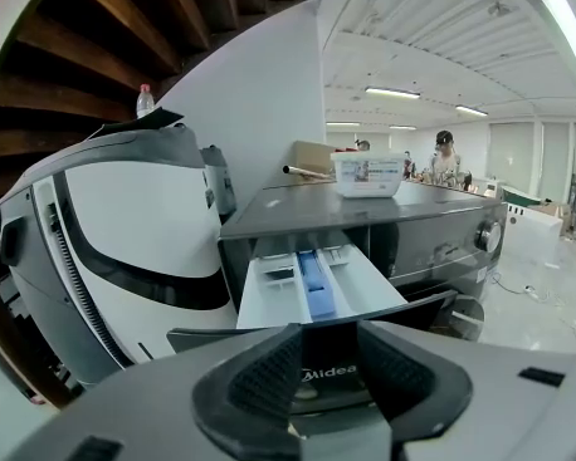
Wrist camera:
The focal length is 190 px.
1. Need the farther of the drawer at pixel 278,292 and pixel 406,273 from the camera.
Pixel 406,273
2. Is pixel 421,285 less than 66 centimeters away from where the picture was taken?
Yes
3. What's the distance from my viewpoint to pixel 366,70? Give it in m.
2.502 meters
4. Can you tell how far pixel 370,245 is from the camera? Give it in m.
0.241 meters
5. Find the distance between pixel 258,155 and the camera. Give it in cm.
154.3 centimeters
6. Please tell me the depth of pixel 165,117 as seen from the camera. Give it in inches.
19.2 inches
